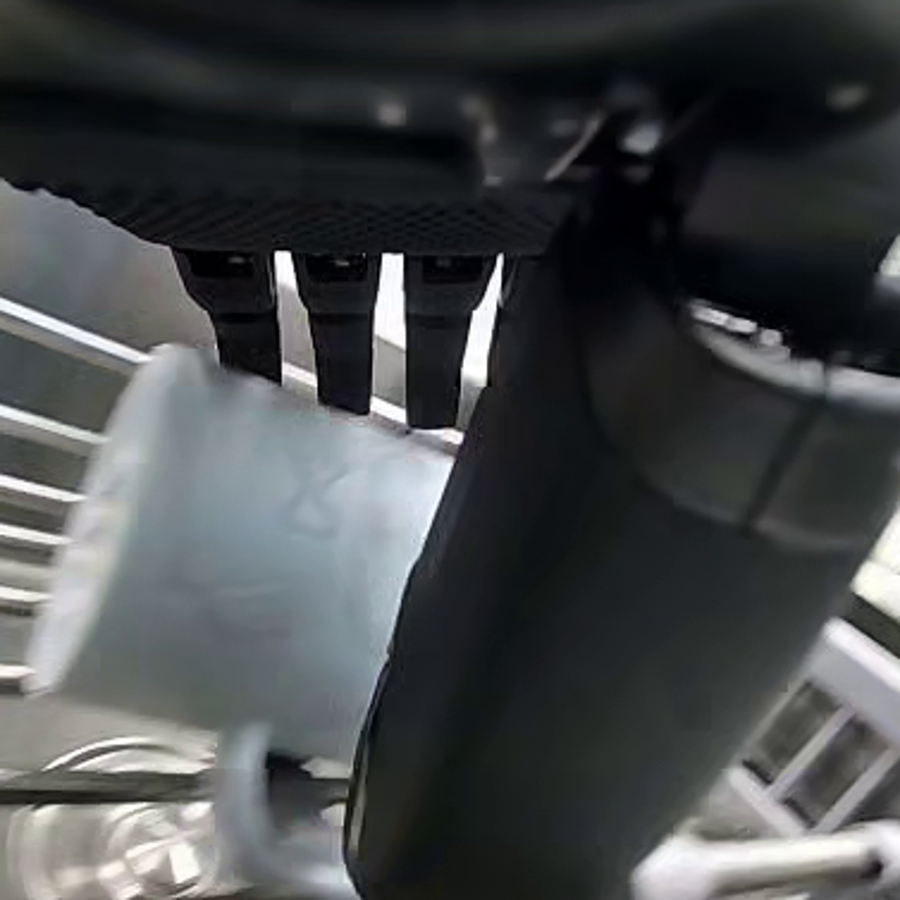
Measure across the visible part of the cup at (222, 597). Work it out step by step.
Real size ~ 5.5 cm
Endpoints: (179, 723), (292, 393)
Apparent size = sqrt((292 - 179)**2 + (723 - 393)**2) = 349 px
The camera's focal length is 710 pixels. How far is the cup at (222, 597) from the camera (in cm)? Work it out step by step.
Distance = focal length * real size / apparent size = 710 * 5.5 / 349 = 11.2 cm
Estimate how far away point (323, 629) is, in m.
0.111
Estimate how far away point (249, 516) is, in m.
0.110
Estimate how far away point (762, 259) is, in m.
0.047
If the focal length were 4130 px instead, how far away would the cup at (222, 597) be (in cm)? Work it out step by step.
Distance = focal length * real size / apparent size = 4130 * 5.5 / 349 = 65.1 cm
